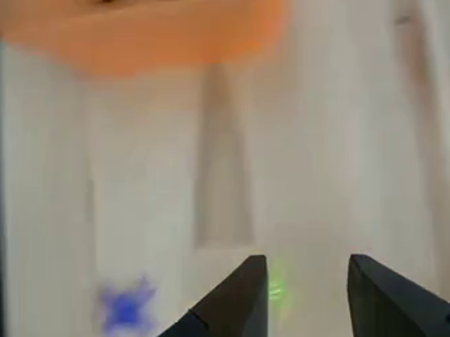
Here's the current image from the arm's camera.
> distance gripper fingertips→the purple spider @ 121,303?
141 mm away.
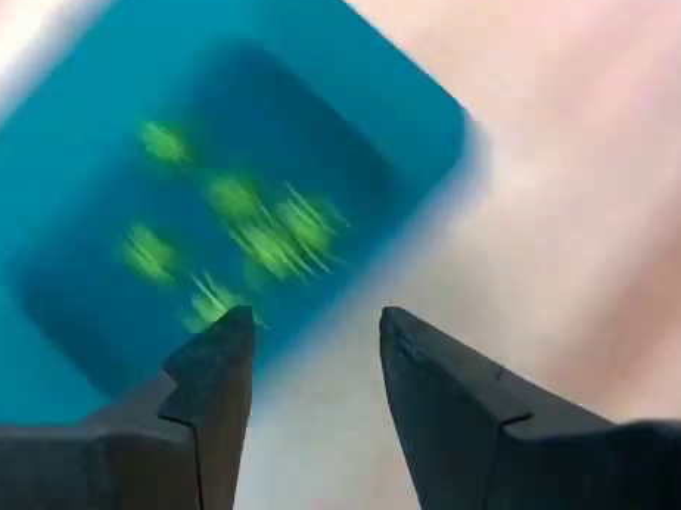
> distance gripper fingertips→the green spider @ 152,258?
126 mm away.
